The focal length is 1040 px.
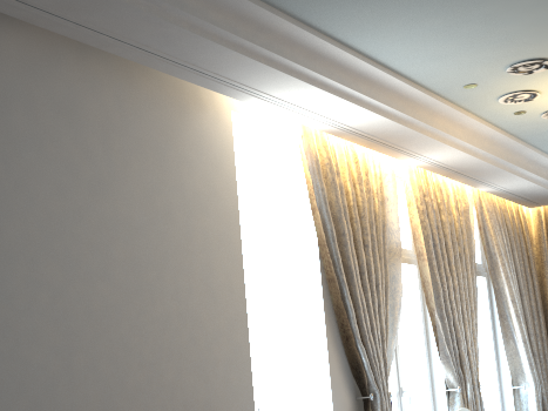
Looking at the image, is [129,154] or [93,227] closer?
[93,227]

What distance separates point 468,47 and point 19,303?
445 cm

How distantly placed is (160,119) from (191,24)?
4.10 feet

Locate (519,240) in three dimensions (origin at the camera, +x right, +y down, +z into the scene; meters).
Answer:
(3.56, 0.50, 14.97)

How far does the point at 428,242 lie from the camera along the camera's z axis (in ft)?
40.4

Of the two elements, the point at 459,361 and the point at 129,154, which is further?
the point at 459,361

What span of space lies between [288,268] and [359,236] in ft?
2.79

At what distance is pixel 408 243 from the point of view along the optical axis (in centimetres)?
1274

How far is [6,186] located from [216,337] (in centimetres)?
243

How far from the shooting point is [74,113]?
753 centimetres

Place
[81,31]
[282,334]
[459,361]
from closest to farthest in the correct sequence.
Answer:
[81,31] → [282,334] → [459,361]

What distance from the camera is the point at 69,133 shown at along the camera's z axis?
24.4 feet

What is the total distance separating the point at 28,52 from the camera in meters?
7.24

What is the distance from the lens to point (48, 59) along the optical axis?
740 cm

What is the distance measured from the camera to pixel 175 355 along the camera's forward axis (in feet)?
26.3

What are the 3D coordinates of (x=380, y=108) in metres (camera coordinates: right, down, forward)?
(1.01, -0.91, 9.84)

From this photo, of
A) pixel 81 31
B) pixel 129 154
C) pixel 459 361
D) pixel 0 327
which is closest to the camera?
pixel 0 327

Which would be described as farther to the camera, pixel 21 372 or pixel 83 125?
pixel 83 125

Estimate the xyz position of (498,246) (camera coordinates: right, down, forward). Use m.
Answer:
(3.07, 0.55, 14.14)

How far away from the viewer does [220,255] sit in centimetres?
878

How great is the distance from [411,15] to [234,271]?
2.60m

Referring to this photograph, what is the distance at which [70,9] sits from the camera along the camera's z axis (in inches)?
268

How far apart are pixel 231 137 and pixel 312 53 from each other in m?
1.18
